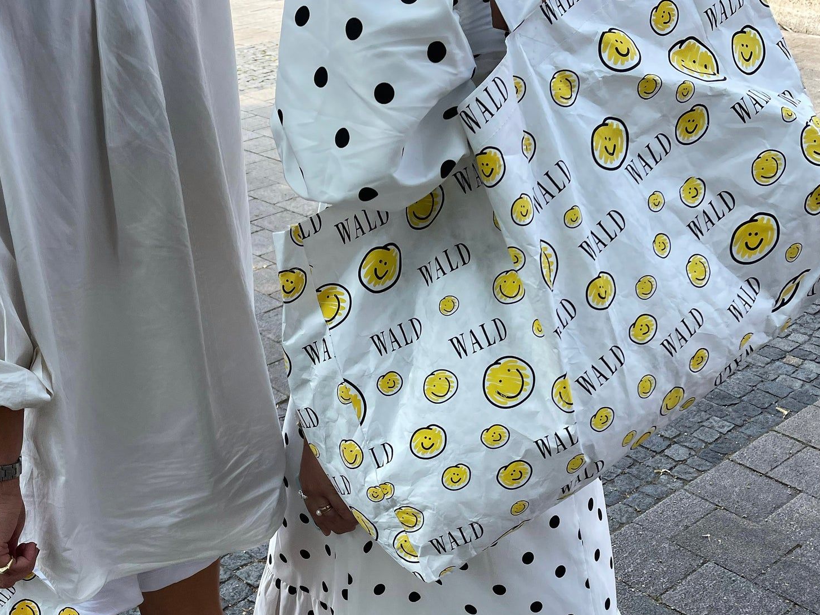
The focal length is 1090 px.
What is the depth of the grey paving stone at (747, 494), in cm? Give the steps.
Edges: (687, 486), (795, 494)
True size ≈ 34.8 cm
Size in pixels = √((795 - 687)² + (494 - 486)²) = 108 px
Distance = focal length × true size / size in pixels = 1090 × 34.8 / 108 = 351.2 cm
